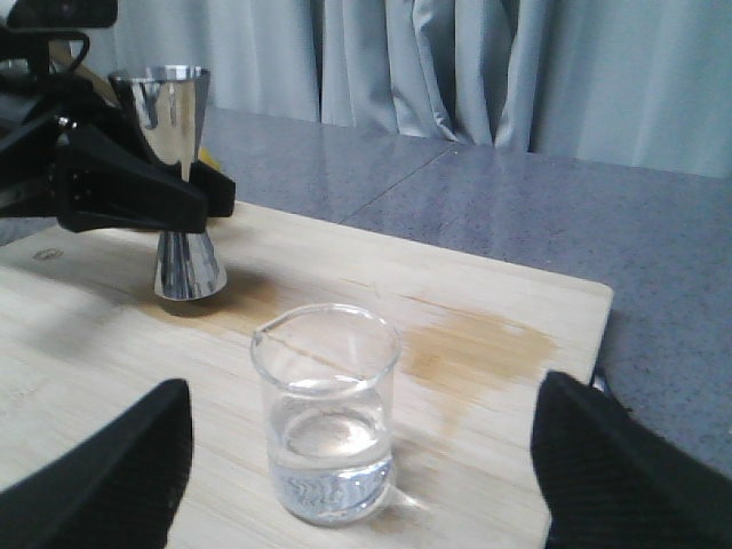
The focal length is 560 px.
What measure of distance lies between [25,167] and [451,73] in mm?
514

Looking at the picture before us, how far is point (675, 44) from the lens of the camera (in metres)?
0.553

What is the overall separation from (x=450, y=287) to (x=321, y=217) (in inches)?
6.90

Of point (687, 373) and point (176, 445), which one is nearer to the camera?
point (176, 445)

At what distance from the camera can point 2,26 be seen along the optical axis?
0.260 meters

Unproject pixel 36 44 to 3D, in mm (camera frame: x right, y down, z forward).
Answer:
(-165, -108, 279)

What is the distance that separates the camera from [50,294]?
0.326 meters

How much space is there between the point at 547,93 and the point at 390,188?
242mm

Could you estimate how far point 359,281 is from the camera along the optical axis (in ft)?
1.130

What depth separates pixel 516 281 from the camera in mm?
346

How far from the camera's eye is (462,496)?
0.668 feet

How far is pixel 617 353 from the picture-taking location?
31.1 centimetres

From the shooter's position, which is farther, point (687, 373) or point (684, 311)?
point (684, 311)

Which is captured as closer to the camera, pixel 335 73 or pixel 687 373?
pixel 687 373

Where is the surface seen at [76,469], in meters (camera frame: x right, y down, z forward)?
(-0.042, 0.029, 0.080)

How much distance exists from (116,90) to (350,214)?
9.79 inches

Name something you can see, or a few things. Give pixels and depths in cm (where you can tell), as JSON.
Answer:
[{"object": "beaker", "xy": [327, 410]}, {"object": "brownish stain", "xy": [476, 349], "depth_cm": 28.3}]

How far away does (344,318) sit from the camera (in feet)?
0.660
